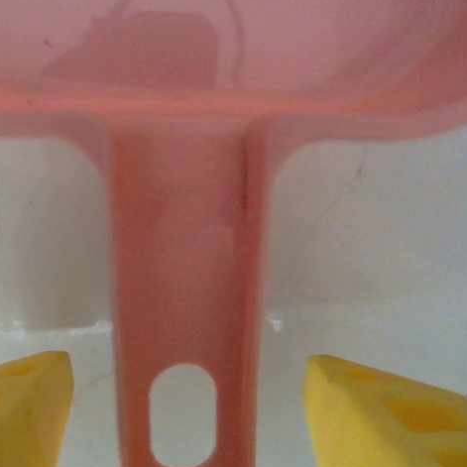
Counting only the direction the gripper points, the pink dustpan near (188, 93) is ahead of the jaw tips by 0.025 metres.
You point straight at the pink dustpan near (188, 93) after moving 0.000 metres left and 0.061 metres up.
